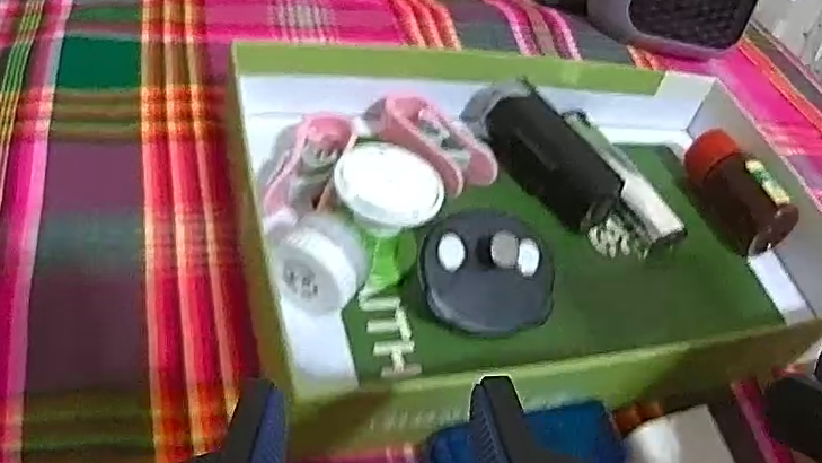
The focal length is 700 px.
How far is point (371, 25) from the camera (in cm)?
33.8
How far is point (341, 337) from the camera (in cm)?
20.3
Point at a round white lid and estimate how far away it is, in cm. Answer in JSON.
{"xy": [387, 188], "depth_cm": 20.6}
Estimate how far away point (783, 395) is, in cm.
15.4
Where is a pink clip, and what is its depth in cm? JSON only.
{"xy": [406, 121], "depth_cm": 27.2}
